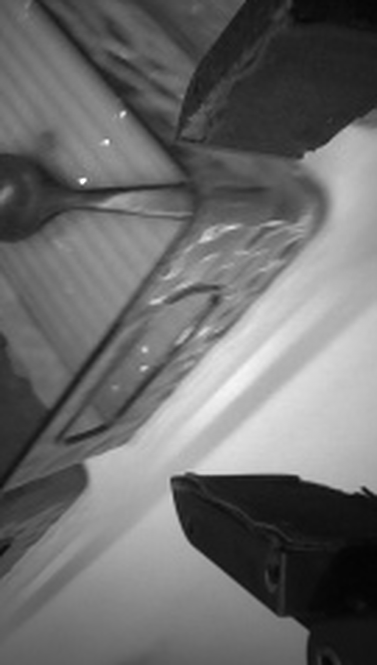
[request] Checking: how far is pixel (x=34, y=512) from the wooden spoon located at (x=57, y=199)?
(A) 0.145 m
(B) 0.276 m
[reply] A
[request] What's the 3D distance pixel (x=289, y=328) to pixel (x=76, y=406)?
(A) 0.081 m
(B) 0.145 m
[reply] A
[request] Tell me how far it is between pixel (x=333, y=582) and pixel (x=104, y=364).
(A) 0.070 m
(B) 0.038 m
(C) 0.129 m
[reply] C
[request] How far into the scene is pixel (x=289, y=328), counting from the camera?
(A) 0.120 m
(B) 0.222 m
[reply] B
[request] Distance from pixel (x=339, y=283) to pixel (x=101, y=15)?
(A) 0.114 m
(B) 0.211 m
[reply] A
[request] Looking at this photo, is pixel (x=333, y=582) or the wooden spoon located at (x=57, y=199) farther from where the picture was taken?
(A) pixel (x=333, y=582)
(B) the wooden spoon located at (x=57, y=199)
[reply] B
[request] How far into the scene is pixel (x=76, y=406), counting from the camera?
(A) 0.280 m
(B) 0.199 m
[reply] B
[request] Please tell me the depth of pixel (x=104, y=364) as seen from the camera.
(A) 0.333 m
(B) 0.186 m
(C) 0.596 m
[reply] B
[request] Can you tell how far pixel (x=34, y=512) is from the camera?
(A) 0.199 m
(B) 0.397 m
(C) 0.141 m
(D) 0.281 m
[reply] D
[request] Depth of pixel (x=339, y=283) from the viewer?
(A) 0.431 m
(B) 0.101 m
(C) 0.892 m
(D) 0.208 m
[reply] D
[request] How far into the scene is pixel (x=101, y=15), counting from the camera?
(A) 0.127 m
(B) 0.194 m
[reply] B
